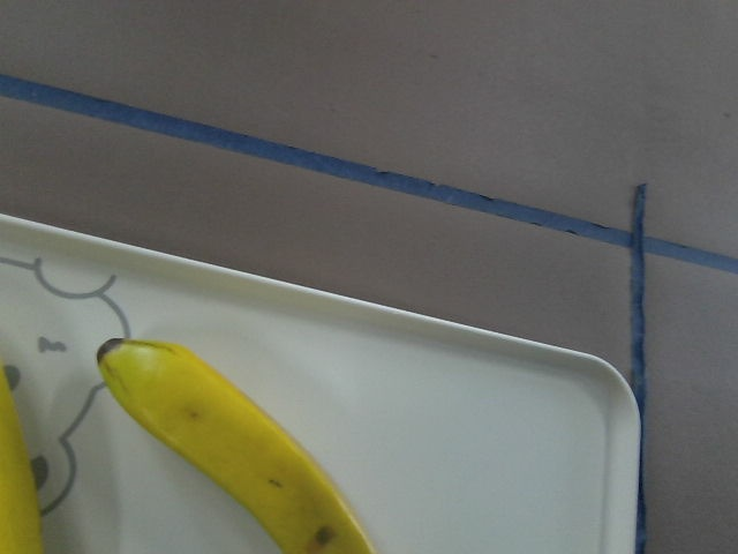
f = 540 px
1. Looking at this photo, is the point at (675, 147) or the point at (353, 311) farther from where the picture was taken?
point at (675, 147)
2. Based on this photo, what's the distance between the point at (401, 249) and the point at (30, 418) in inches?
7.0
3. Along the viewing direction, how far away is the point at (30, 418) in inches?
8.2
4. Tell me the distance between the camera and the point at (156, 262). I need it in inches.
9.2
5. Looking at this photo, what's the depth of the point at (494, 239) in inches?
11.8
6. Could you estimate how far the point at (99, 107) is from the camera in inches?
9.7
